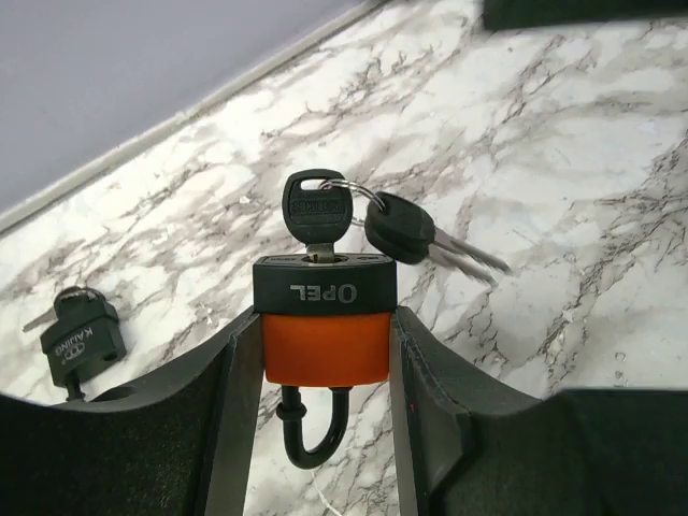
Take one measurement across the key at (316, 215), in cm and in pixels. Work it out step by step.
Real span ≈ 2.2 cm
Opposite edges: (283, 215), (352, 215)
Span in pixels = 352 − 283 = 69 px
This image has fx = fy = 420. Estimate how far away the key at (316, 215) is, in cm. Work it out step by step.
Distance from the camera = focal length × real span ÷ span in pixels = 420 × 2.2 ÷ 69 = 13.4 cm
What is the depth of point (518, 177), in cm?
33.6
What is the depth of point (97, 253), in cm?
40.0
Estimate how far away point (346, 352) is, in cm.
13.2
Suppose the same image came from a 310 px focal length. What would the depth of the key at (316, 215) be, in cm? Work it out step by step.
Distance from the camera = focal length × real span ÷ span in pixels = 310 × 2.2 ÷ 69 = 9.9 cm
